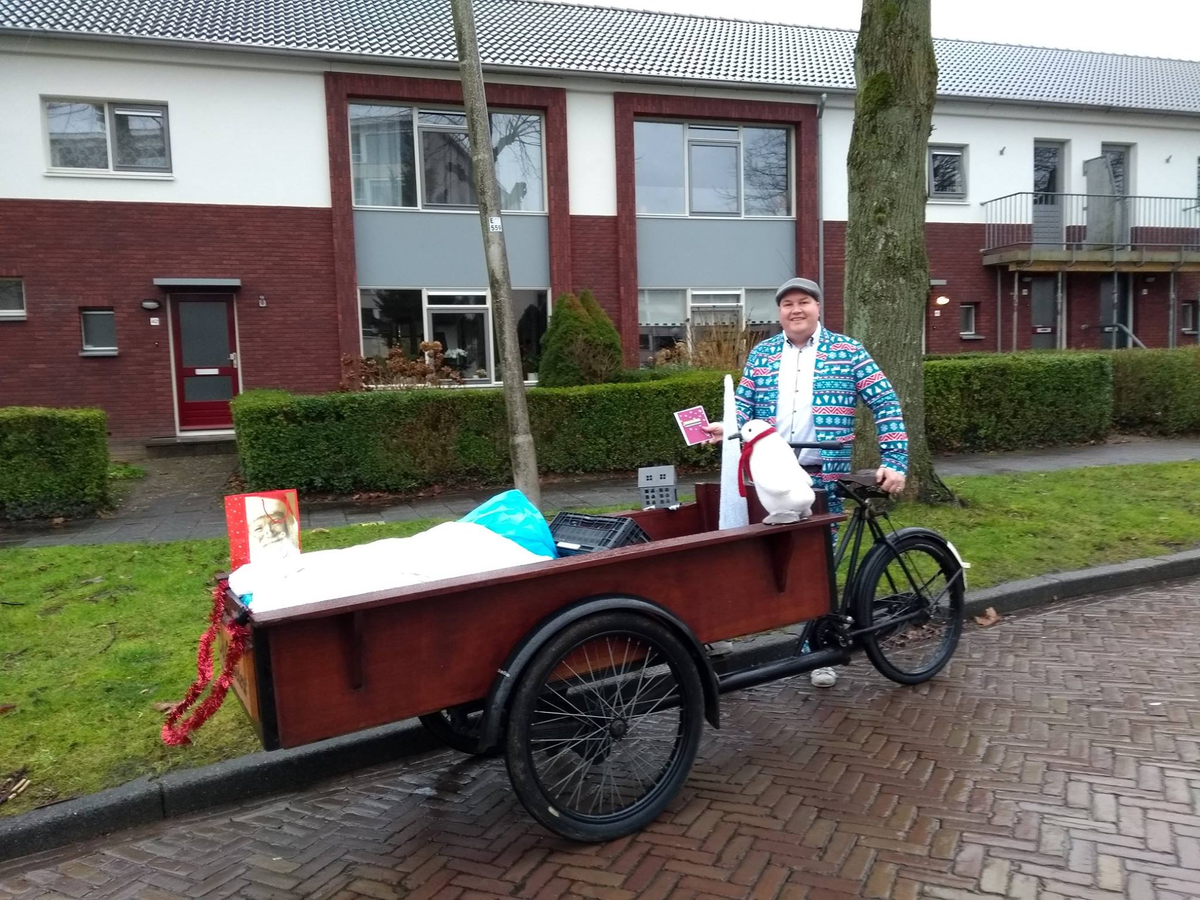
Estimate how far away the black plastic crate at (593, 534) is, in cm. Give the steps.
Edges: (552, 536), (638, 524)
Physical size ≈ 34.5 cm
Size in pixels = sqrt((638 - 552)^2 + (536 - 524)^2) = 87 px
Focal length ≈ 880 px
Distance from the camera = focal length * physical size / size in pixels = 880 * 34.5 / 87 = 349.0 cm
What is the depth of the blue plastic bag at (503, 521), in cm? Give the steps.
Edges: (463, 516), (558, 557)
Physical size ≈ 38.7 cm
Size in pixels = sqrt((558 - 463)^2 + (557 - 516)^2) = 103 px
Distance from the camera = focal length * physical size / size in pixels = 880 * 38.7 / 103 = 330.6 cm
